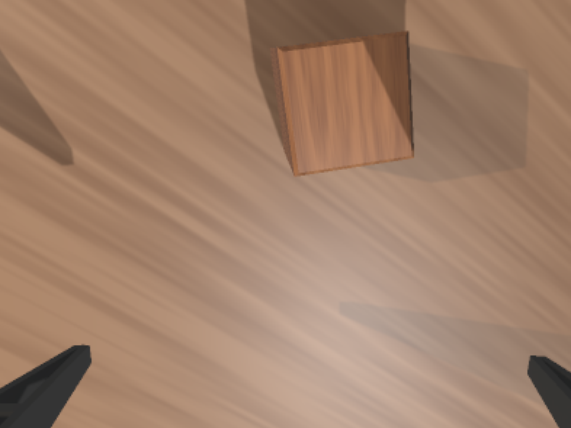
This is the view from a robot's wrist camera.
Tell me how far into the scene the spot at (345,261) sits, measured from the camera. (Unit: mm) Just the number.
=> 146
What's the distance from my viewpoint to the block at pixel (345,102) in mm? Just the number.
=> 96
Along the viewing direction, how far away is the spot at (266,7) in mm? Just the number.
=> 115
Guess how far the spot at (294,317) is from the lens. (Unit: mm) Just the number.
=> 152
